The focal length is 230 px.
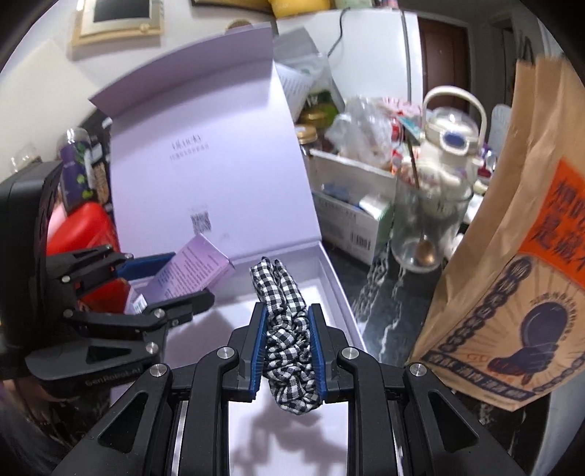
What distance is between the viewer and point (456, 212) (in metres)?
0.164

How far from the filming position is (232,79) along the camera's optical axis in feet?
0.637

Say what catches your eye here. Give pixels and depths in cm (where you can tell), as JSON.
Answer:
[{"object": "white carton", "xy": [351, 220], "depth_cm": 24.0}, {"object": "tall brown paper bag", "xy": [512, 256]}, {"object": "counter", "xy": [387, 315], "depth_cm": 21.1}, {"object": "spoon", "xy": [425, 250], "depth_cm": 21.9}, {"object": "bunched black-and-white checkered cloth", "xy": [285, 293], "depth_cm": 12.8}, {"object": "purple box", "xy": [193, 267], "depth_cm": 16.3}]

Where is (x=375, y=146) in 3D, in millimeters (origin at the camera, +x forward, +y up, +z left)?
(261, 138, -116)

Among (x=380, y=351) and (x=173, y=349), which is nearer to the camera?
(x=380, y=351)

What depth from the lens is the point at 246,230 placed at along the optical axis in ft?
0.696

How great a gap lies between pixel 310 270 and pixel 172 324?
0.507 ft

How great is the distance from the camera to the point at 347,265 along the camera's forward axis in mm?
266

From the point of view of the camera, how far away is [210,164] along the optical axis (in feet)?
0.666

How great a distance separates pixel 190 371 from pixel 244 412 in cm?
13.7

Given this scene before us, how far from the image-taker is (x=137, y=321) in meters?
0.103

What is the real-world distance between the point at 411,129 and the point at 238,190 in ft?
1.554

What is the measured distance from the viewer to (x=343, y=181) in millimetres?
245

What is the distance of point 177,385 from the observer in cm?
5.9

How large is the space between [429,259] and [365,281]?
8.2 centimetres

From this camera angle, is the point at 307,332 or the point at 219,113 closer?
the point at 307,332

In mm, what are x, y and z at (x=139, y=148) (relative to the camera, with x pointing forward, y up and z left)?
(197, 116, 171)

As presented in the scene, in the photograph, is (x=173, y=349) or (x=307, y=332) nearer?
(x=307, y=332)
